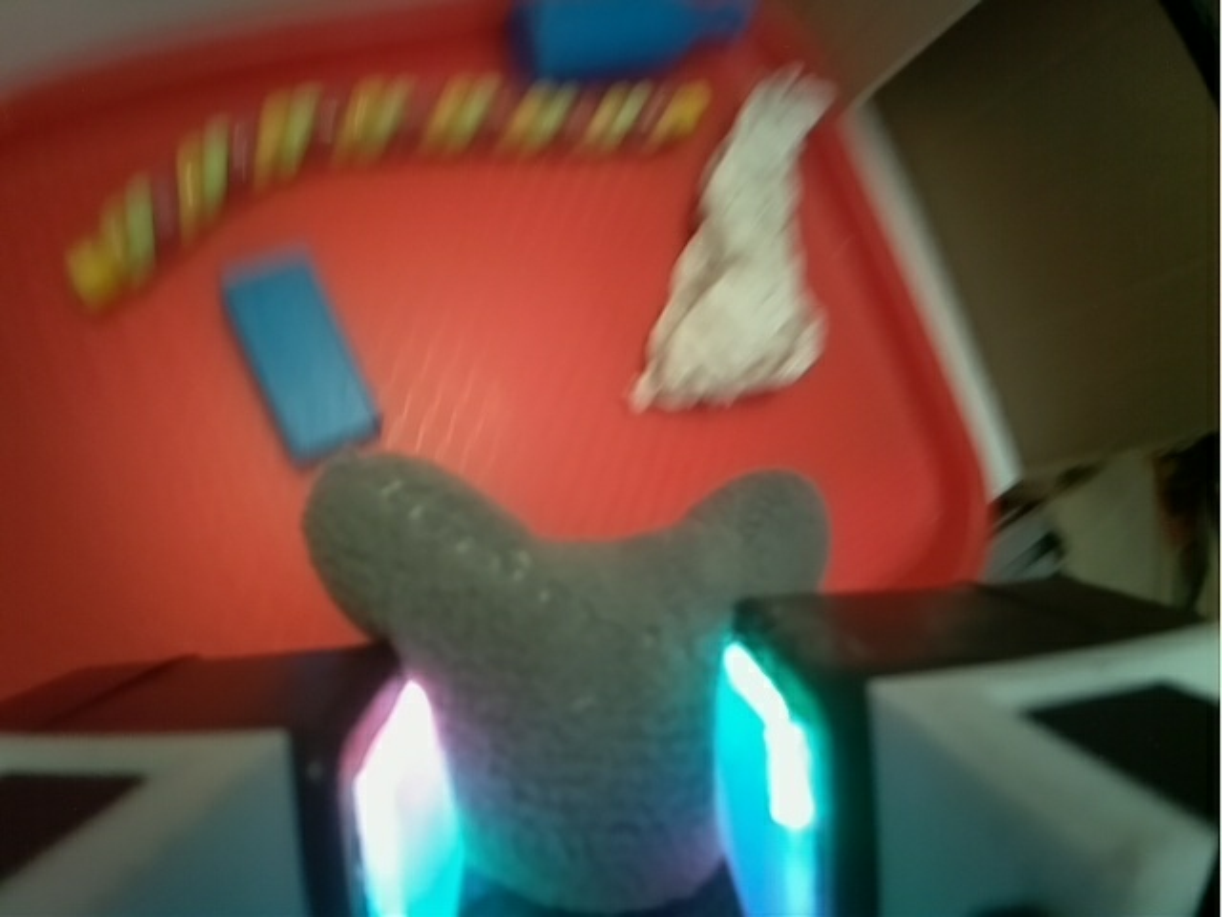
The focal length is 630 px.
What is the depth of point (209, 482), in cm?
18.1
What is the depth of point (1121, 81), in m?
0.20
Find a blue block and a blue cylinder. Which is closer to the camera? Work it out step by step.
Blue block: at (296, 356), depth ≈ 17.9 cm
Blue cylinder: at (611, 33), depth ≈ 21.4 cm
Depths: 17.9 < 21.4
Closer: blue block
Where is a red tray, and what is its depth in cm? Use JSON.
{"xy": [516, 438], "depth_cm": 21.1}
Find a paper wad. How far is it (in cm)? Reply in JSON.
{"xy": [743, 270], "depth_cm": 22.4}
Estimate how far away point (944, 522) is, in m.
0.25
